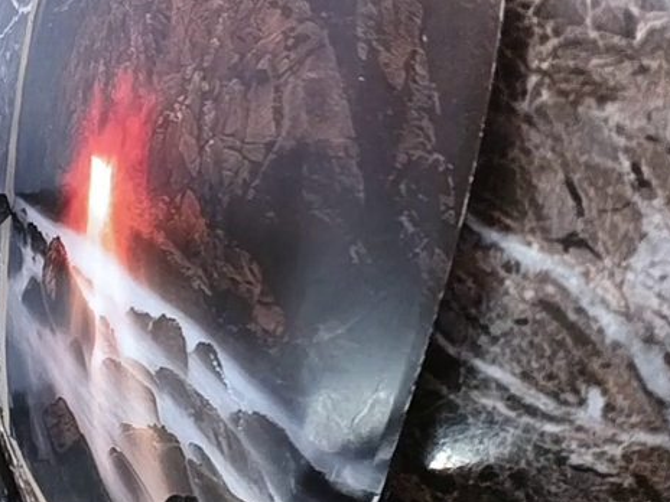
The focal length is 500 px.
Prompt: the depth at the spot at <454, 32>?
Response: Depth: 8.3 centimeters.

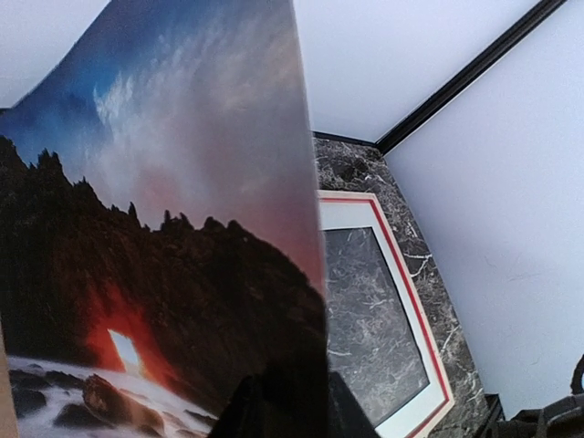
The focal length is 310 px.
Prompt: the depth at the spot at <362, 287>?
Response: Depth: 48.0 centimeters.

